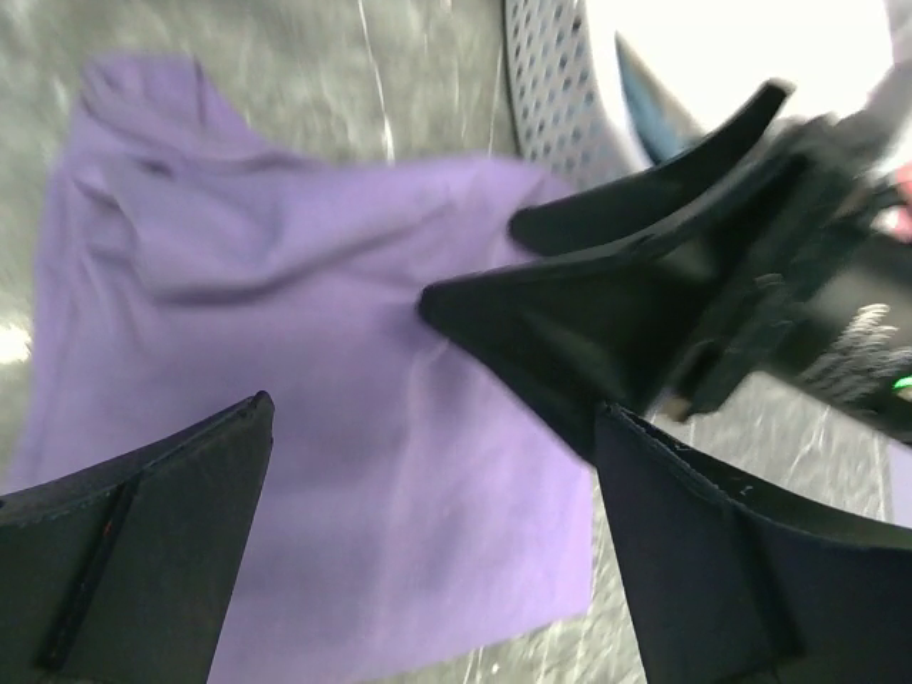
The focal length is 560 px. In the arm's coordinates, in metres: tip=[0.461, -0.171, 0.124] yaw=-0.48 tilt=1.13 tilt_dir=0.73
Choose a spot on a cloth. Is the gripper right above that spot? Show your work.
Cloth: at (217, 267)
Where the gripper would land: (291, 411)
Gap right in the picture ≈ -0.035 m
Gap up in the picture ≈ 0.056 m
Picture right, in the arm's axes = (cos(yaw), sin(yaw)) = (cos(-0.48), sin(-0.48)) = (0.887, -0.462)
Picture up, in the arm's axes = (-sin(yaw), cos(yaw)) = (0.462, 0.887)
Move = gap right · picture right + gap up · picture up = -0.035 · (0.887, -0.462) + 0.056 · (0.462, 0.887) = (-0.005, 0.066) m
Target = tip + move = (0.461, -0.171) + (-0.005, 0.066) = (0.456, -0.105) m
Distance to move = √((-0.005)² + 0.066²) = 0.066 m
Lined up (within 0.02 m)? 0.066 ≥ 0.02, so no
